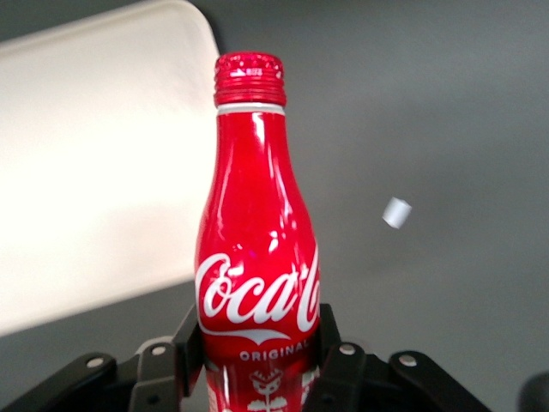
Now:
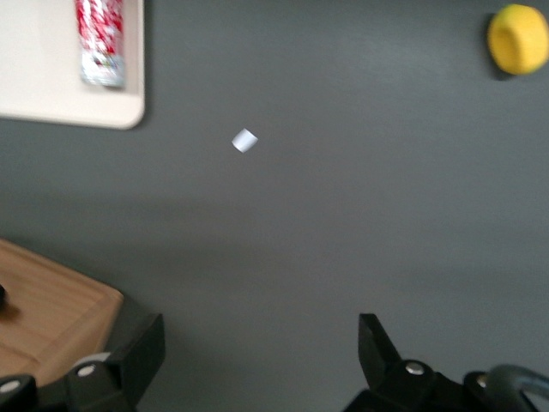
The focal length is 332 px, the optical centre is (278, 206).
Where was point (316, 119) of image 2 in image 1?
[475, 156]
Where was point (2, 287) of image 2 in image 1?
out of view
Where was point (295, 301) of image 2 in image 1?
[502, 359]
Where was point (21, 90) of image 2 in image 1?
[121, 264]
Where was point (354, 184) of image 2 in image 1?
[538, 209]
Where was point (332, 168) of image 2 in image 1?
[507, 202]
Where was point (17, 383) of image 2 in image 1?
on the gripper
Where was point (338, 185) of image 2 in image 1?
[519, 218]
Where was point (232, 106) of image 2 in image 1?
[373, 181]
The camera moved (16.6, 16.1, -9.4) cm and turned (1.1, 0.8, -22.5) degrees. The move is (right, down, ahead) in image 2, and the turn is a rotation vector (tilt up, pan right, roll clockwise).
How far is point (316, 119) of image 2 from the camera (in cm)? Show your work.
In image 1: (475, 156)
Lens distortion: small
With the camera's turn undone = (475, 156) rotated by (-1.1, -0.8, 22.5) degrees = (472, 240)
Shift in x = 472 - 316 = 156 px
Pixels from centre = 472 - 278 = 194 px
Depth = (focal length * move right - pixels from centre * move ahead) / shift = (332 * 16.6 - 194 * (-9.4)) / 156 = (5511.2 - (-1823.6)) / 156 = 7334.8 / 156 = 47.0 cm
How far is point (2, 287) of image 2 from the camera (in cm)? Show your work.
In image 1: out of view, so can't triangulate
Depth by eye: about 43.8 cm
